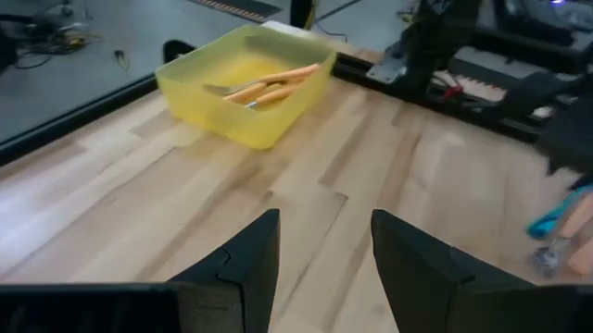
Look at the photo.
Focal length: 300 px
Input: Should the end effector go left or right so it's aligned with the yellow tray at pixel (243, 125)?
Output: Easy: left.
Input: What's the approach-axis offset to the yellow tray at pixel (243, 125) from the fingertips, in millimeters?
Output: 289 millimeters ahead.
